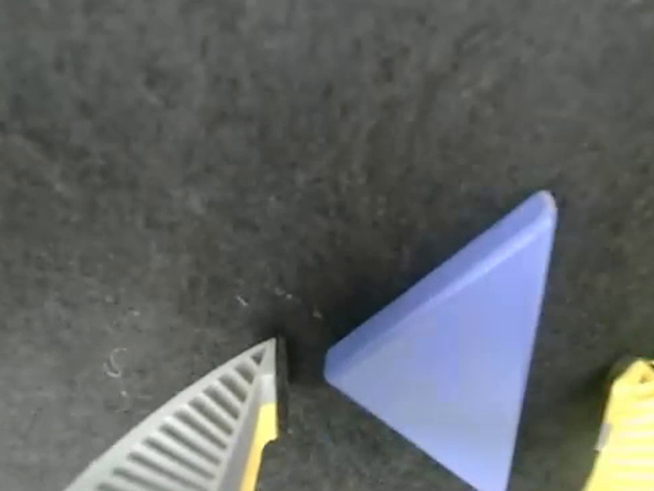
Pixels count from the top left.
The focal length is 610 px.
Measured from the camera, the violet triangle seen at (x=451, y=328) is 10.3 cm away.
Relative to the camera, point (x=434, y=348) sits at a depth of 10.5 cm.
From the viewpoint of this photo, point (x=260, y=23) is 7.7 cm away.
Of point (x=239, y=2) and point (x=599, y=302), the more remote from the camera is point (x=599, y=302).
